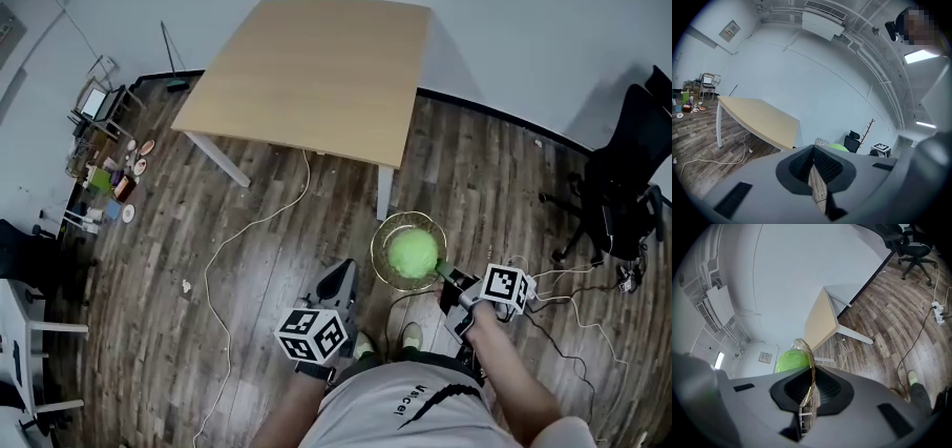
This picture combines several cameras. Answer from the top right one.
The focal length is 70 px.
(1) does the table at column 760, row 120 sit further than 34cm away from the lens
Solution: yes
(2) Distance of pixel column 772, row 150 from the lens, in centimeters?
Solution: 108.5cm
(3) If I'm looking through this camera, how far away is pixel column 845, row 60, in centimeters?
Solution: 134.2cm
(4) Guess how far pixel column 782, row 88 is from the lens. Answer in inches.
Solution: 50.4in
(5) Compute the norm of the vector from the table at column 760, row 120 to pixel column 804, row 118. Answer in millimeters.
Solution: 942mm
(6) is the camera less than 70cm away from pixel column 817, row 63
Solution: no
